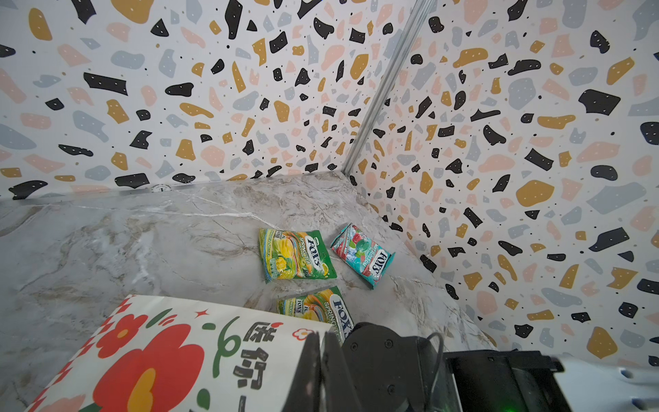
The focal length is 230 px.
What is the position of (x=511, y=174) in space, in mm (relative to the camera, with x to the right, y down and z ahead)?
(454, -99, 562)

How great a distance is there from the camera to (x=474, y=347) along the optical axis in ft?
1.83

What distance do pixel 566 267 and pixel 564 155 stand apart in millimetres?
231

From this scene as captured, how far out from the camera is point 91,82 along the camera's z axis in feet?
1.23

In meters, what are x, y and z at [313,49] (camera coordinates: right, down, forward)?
(-0.030, -0.374, 0.547)

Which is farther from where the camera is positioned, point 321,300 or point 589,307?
point 589,307

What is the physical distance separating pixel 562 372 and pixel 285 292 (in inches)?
15.76

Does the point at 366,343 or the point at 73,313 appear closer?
the point at 366,343

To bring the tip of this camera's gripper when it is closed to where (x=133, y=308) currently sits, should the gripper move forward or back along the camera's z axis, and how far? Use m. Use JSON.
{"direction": "forward", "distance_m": 0.126}

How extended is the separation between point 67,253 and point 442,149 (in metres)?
0.85

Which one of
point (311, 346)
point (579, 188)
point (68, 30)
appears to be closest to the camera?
point (311, 346)

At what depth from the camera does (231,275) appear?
45.6 cm

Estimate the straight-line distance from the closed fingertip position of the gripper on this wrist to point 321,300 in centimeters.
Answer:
37.5

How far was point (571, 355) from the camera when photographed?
0.53 metres

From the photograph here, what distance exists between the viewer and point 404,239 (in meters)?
0.80

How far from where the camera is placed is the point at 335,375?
71 millimetres

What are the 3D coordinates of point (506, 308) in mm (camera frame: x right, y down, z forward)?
(482, 224, 612)

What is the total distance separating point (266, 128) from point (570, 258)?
0.78 metres

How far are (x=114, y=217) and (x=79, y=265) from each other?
0.344 ft

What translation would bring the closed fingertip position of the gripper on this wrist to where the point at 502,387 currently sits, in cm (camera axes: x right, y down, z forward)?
(13.6, 6.9, 8.0)

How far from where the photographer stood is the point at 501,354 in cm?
19.1

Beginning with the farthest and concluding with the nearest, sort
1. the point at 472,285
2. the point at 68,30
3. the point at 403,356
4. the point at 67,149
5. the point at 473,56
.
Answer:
the point at 472,285 → the point at 473,56 → the point at 67,149 → the point at 68,30 → the point at 403,356

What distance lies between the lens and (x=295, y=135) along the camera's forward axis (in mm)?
689

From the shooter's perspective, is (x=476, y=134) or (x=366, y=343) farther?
(x=476, y=134)

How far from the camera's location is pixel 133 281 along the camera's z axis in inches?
15.19

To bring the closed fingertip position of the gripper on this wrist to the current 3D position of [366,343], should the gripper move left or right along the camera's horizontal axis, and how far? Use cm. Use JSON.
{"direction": "right", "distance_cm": 3.1}

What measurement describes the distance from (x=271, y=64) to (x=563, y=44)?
23.92 inches
